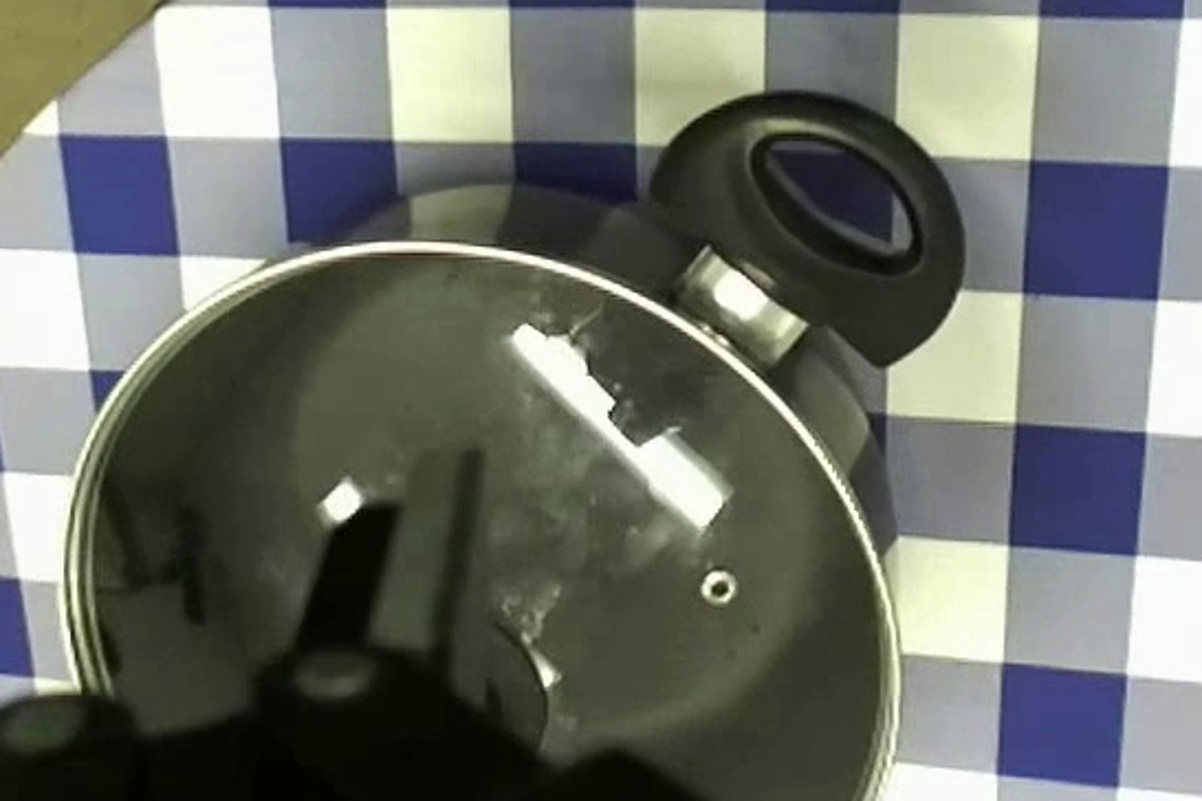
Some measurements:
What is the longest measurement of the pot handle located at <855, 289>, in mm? 77
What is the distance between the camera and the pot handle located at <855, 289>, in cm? 40.7
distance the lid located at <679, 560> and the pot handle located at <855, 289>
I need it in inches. 7.2
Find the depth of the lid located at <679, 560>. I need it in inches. 22.1
